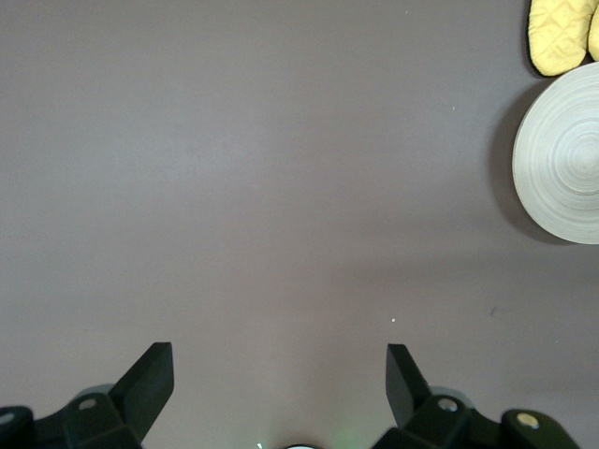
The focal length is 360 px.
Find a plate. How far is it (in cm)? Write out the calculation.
Position in the image: (556, 149)
Edge pixels: (555, 80), (555, 235)
Span in the image = 235 - 80 = 155 px
Physical span: about 25.9 cm
Depth = focal length * physical span / span in the image = 360 * 25.9 / 155 = 60.2 cm
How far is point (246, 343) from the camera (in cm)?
67.9
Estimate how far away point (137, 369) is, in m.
0.127
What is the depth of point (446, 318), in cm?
67.5
